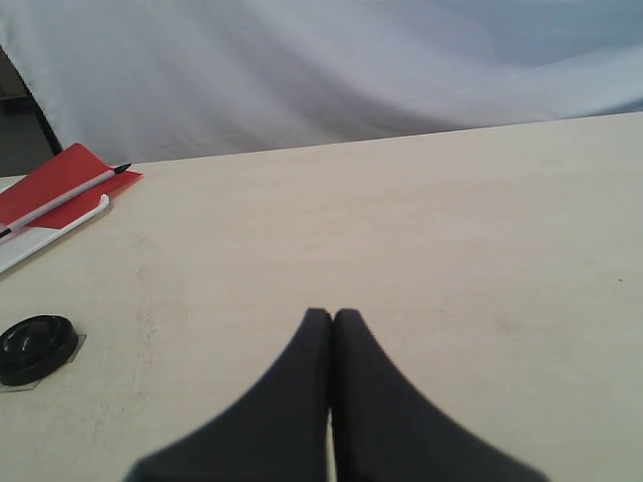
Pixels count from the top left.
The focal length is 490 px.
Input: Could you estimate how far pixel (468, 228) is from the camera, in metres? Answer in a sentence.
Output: In camera coordinates, pixel (468, 228) has a depth of 0.484 metres.
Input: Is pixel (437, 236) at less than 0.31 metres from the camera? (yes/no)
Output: no
